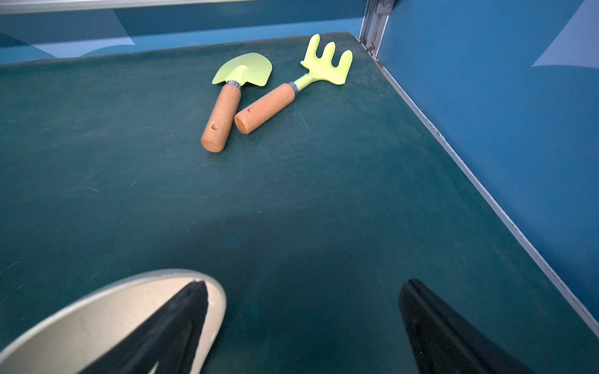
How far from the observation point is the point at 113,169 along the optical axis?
0.718 feet

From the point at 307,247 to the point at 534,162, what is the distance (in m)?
0.257

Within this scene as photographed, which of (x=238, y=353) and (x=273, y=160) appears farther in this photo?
(x=273, y=160)

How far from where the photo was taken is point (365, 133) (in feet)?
0.878

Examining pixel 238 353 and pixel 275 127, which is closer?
pixel 238 353

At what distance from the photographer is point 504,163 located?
0.817ft

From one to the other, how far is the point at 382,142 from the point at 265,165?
0.479 ft

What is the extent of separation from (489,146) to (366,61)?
0.221m

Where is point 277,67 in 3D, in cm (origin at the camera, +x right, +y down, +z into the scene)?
(-3.4, -17.0, 34.2)

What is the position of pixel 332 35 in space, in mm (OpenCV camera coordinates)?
(66, -267, 416)

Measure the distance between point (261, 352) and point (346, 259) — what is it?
0.089 meters

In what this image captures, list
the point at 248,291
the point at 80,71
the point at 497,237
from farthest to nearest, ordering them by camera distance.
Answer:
1. the point at 80,71
2. the point at 497,237
3. the point at 248,291

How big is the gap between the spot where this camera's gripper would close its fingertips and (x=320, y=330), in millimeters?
78

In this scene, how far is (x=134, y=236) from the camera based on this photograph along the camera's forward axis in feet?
0.597

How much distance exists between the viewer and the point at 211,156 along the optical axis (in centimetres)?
23.5

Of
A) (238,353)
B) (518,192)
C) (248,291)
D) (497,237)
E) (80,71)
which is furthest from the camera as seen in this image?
(80,71)

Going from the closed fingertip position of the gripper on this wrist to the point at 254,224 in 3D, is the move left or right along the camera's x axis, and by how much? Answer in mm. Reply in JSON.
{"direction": "left", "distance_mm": 46}

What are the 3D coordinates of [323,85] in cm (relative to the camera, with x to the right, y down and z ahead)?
(3.8, -13.5, 32.3)

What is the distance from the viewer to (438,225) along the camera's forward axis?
0.664ft

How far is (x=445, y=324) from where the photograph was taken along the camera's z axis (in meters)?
0.071

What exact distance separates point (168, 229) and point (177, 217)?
12 mm

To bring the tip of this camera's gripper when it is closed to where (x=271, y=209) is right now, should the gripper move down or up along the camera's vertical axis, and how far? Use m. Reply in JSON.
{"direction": "up", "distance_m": 0.024}

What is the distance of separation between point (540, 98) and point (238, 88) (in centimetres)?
33.6

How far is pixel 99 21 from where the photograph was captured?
0.314 metres

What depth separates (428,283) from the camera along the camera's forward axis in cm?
17.3

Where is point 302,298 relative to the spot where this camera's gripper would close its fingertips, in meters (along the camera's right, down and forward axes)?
(-0.002, 0.035, 0.068)
